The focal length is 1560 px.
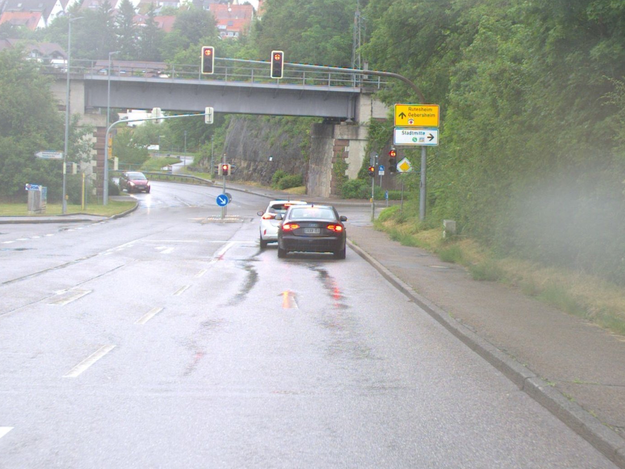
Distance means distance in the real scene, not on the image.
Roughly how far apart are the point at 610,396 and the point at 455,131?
4338 centimetres

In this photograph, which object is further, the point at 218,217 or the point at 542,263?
the point at 218,217

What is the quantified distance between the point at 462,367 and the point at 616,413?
12.4 feet

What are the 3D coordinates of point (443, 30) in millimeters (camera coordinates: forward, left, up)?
(65598, -5520, 8553)

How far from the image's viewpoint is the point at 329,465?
911 cm

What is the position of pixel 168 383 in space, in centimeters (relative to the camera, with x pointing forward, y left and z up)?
(1301, 121, -124)

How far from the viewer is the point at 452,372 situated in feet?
46.7

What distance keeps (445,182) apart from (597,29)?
1094 inches

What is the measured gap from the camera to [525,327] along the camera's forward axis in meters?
19.6

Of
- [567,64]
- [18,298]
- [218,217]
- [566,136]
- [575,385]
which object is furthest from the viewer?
[218,217]

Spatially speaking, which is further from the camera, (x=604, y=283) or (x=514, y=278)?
(x=514, y=278)

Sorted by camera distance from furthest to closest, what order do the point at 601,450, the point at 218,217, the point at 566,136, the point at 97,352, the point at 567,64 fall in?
the point at 218,217 > the point at 566,136 > the point at 567,64 > the point at 97,352 > the point at 601,450

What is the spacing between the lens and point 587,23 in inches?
1094

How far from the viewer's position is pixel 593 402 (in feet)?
37.4

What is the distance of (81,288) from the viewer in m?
26.4

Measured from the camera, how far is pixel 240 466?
9.02 metres

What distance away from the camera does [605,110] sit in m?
28.4

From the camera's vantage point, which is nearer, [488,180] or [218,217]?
[488,180]

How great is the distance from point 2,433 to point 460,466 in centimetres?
304

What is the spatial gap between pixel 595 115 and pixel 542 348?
40.8ft

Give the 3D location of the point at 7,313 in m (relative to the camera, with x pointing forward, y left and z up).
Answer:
(20.34, 3.98, -1.03)

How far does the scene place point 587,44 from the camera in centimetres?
2785

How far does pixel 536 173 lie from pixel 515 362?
69.8 feet
